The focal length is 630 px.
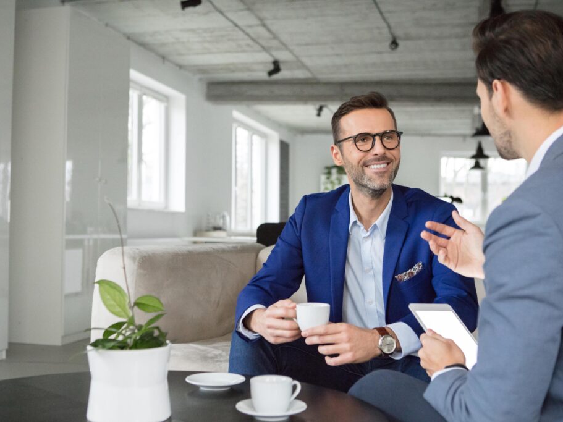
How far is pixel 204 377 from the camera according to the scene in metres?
1.29

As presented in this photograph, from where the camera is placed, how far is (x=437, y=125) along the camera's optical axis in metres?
12.0

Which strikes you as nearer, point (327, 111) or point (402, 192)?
point (402, 192)

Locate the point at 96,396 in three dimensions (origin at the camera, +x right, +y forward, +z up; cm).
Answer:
(-29, 98, -29)

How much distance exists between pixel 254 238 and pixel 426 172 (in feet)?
22.3

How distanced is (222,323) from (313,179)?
35.8ft

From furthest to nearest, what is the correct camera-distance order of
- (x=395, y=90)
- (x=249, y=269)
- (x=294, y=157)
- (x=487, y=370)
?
(x=294, y=157)
(x=395, y=90)
(x=249, y=269)
(x=487, y=370)

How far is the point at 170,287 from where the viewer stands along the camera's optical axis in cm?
246

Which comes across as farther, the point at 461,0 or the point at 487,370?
the point at 461,0

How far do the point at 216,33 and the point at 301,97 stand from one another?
253 cm

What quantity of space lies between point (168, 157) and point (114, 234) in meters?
2.59

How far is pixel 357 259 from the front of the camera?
2.02 m

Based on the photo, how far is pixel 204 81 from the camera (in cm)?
869

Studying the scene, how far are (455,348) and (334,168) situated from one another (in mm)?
12377

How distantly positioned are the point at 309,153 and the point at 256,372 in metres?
11.9

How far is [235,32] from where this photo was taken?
21.7 ft

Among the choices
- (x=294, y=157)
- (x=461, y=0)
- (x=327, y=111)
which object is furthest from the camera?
(x=294, y=157)

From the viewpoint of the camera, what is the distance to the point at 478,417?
89 centimetres

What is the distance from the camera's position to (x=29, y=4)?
17.3 ft

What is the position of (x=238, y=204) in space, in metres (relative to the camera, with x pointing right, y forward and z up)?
(-0.75, 10.78, 0.11)

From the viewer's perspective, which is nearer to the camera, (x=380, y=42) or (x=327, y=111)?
(x=380, y=42)

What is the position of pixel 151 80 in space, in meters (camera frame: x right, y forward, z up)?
(-1.51, 7.28, 1.52)

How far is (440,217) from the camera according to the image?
1959mm
